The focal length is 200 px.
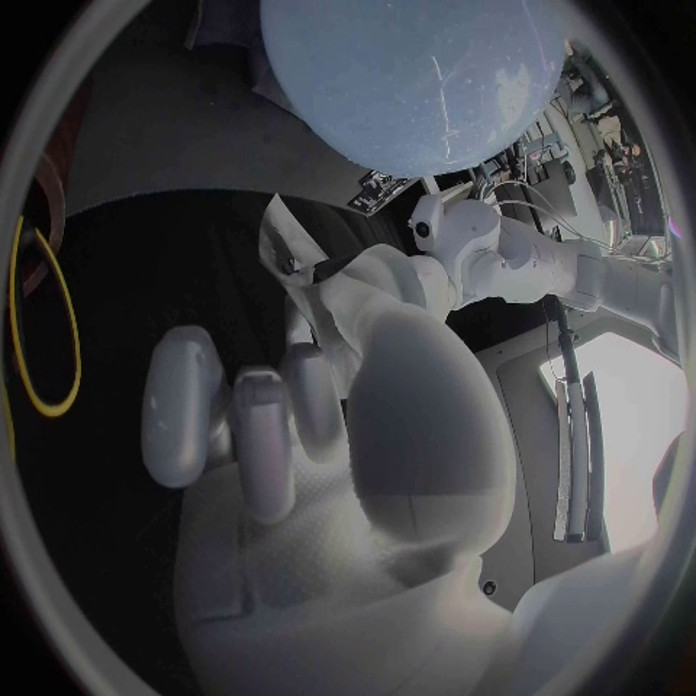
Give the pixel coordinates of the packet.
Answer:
[289,257]

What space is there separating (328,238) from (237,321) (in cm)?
69.9

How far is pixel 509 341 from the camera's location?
7.163 ft

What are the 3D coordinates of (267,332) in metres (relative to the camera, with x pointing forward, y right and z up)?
(0.586, -0.236, 0.037)

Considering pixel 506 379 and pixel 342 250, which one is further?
pixel 506 379

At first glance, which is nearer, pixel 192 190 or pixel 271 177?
pixel 192 190

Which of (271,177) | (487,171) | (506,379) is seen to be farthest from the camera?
(506,379)

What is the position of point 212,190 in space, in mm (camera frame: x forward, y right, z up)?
(203, -182, 176)

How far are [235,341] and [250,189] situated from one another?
0.342 metres

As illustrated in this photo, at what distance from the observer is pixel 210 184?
191 mm

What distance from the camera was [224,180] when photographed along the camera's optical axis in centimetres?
20.0

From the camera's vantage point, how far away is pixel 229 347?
1.560ft

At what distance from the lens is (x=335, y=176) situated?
340 mm

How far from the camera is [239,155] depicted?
0.182m

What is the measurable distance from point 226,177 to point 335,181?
0.236 meters

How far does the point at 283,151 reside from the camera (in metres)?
0.217

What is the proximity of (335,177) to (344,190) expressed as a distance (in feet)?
0.223

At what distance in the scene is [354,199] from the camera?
18.32 inches
